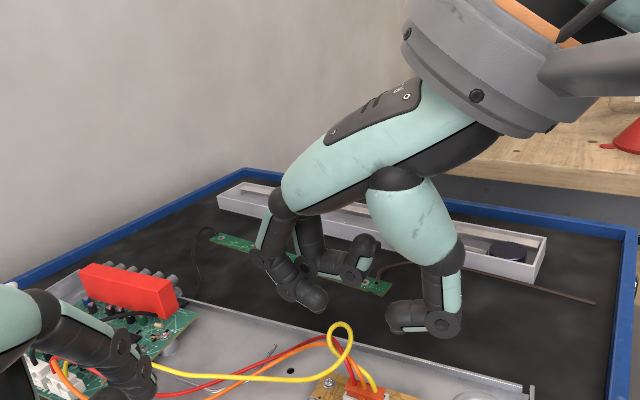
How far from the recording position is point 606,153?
66.5 centimetres

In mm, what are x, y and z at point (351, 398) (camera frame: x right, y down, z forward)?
(16, 100, 209)

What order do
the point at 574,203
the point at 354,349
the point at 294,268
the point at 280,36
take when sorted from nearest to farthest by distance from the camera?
the point at 294,268 < the point at 354,349 < the point at 280,36 < the point at 574,203

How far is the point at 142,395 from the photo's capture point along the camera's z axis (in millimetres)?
164

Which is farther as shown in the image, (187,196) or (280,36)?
(280,36)

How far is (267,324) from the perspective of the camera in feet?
0.95

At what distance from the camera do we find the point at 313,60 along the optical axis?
2.424ft

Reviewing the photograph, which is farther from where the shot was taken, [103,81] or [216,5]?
[216,5]

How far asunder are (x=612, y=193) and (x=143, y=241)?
25.62 inches

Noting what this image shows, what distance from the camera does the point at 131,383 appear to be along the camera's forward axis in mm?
157

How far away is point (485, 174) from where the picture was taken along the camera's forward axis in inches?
28.17

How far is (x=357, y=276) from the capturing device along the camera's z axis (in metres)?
0.19

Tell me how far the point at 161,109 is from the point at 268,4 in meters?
0.25

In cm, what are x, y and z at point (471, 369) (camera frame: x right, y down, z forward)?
(8.9, 9.9, 24.2)

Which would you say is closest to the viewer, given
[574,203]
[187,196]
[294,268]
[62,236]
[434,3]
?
[434,3]

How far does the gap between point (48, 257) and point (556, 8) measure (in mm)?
489

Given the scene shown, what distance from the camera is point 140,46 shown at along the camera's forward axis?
1.569 ft

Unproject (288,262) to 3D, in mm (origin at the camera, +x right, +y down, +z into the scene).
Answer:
(-15, 30, 198)

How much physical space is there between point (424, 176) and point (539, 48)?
50 millimetres

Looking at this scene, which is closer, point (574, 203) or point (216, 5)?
point (216, 5)

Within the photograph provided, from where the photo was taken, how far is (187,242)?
16.84 inches

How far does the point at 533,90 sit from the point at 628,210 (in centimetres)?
71.0
